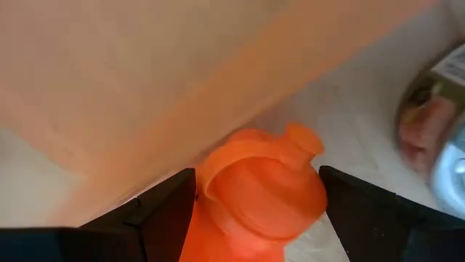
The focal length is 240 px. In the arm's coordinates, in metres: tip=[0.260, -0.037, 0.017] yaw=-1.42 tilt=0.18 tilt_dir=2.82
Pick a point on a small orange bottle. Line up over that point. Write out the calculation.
Small orange bottle: at (261, 196)
Where the gripper would land: (256, 174)
Offset right in the picture ≈ 0.001 m
Offset up in the picture ≈ 0.003 m
Picture right, in the arm's axes = (cos(yaw), sin(yaw)) = (cos(-1.42), sin(-1.42)) = (0.150, -0.989)
Picture up, in the arm's axes = (-sin(yaw), cos(yaw)) = (0.989, 0.150)
Move = offset right · picture right + offset up · picture up = 0.001 · (0.150, -0.989) + 0.003 · (0.989, 0.150) = (0.003, -0.001) m
Goal = tip + move = (0.260, -0.037) + (0.003, -0.001) = (0.263, -0.038) m
Length of the move = √(0.003² + (-0.001)²) = 0.003 m
Already lined up (within 0.02 m)? 0.003 < 0.02, so yes
